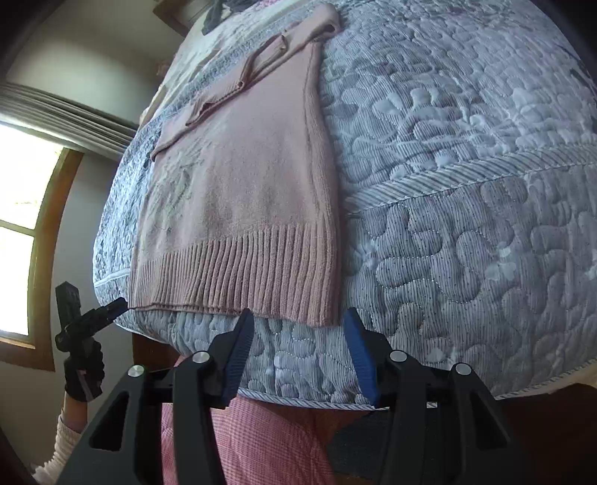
Input: Which is closest to the camera between the spot at (186, 209) and the sweater at (242, 193)?
Output: the sweater at (242, 193)
Input: Is the distance from the camera to the spot at (433, 323) smaller than the distance from the camera to the spot at (136, 370)? Write 1 for yes and 0 for no.
Output: 0
Input: Estimate the camera's range to the spot at (324, 188). No need to be exact. Spell it out.
Output: seventeen centimetres
Input: Between the spot at (221, 232) and the spot at (475, 303), which is at greater depth?
Output: the spot at (221, 232)
Input: Estimate the camera's range to the spot at (434, 288). No need to be exact. Spell it out.
Output: twelve centimetres
Input: Judging from the image, how far is the spot at (434, 288) from the sweater at (242, 193)? No need to be exact. Spell it out.
Output: twenty centimetres
